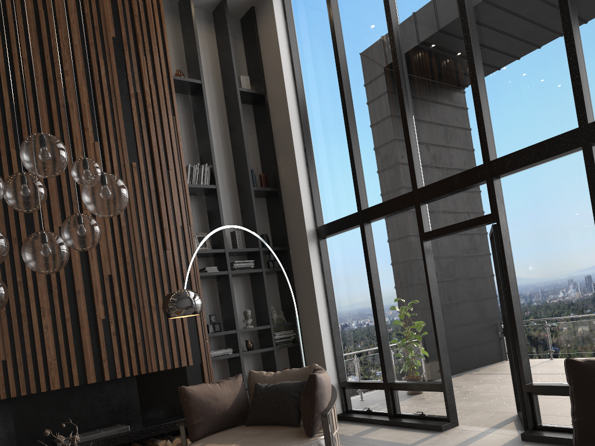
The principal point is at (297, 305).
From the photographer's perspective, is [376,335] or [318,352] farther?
[318,352]

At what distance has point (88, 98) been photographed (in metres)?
5.43

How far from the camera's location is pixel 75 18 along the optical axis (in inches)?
214

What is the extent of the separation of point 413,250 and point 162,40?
152 inches

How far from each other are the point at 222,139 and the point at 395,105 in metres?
2.49

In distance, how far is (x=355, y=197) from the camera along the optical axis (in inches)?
245

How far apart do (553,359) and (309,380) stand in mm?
2169

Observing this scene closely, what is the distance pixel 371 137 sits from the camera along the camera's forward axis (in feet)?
19.4

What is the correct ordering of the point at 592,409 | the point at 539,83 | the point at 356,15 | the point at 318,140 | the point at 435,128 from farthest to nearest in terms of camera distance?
the point at 318,140 > the point at 356,15 > the point at 435,128 > the point at 539,83 > the point at 592,409

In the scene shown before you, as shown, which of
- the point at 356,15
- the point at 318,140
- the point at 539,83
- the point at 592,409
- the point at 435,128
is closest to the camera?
the point at 592,409

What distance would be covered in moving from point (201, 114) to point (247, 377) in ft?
11.4

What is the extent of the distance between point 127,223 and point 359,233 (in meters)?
2.70

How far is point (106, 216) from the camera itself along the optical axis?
2.69m

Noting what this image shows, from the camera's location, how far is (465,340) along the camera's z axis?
9256 millimetres

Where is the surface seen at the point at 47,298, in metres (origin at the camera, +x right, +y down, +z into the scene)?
(-2.45, -0.07, 4.99)

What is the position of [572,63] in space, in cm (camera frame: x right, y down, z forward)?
(215, -190, 399)

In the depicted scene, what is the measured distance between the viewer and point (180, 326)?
5755mm

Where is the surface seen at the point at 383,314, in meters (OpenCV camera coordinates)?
(1.02, 0.10, 6.02)

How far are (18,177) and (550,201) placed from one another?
4.02 metres

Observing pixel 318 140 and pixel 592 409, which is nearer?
pixel 592 409

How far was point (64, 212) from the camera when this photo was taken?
518 centimetres

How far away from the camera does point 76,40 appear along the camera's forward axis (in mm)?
5414

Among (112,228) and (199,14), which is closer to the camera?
(112,228)
